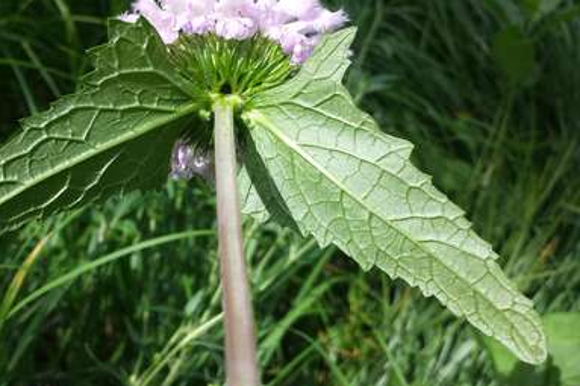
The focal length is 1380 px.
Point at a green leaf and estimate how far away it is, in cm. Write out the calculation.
Location: (376, 199)
Endpoints: (264, 93), (542, 359)
Span in pixels = √((542 − 264)² + (359 − 93)²) = 385 px
Real span ≈ 9.0 cm
Distance from the camera = focal length × real span / span in pixels = 1380 × 9.0 / 385 = 32.3 cm
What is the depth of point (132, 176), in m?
0.341
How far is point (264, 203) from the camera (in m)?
0.347
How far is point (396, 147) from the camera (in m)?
0.317
